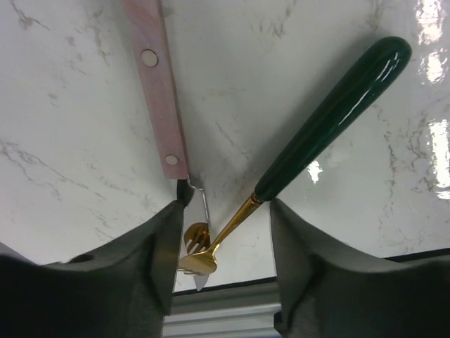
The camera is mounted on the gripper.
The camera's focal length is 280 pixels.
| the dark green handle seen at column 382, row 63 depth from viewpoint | 9 cm |
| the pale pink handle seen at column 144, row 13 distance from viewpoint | 9 cm |
